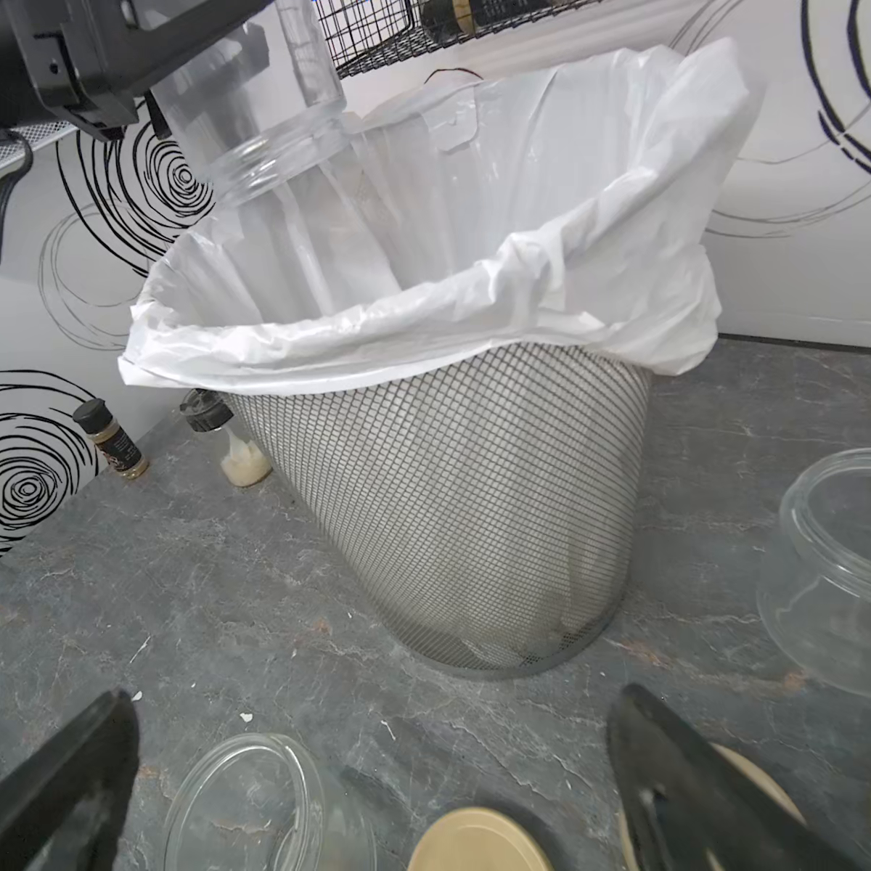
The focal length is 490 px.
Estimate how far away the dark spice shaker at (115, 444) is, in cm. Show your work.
True span ≈ 11.4 cm
Edges: (83, 403), (140, 475)
Apparent span = √((140 - 83)² + (475 - 403)²) = 92 px
Depth = focal length × true span / apparent span = 490 × 11.4 / 92 = 60.7 cm
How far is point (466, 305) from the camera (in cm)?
13.7
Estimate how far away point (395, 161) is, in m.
0.329
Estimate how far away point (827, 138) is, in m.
0.381
